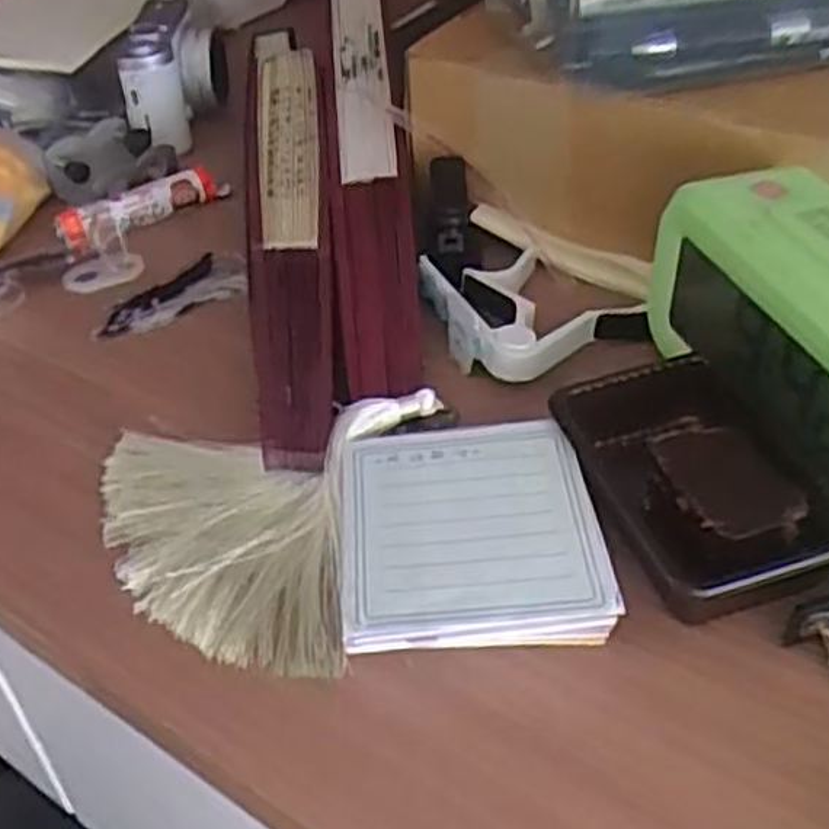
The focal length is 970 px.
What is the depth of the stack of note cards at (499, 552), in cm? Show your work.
Opposite edges: (339, 564), (613, 566)
Real size ≈ 8.4 cm
Apparent size = √((613 - 339)² + (566 - 564)²) = 274 px
Distance = focal length × real size / apparent size = 970 × 8.4 / 274 = 29.7 cm
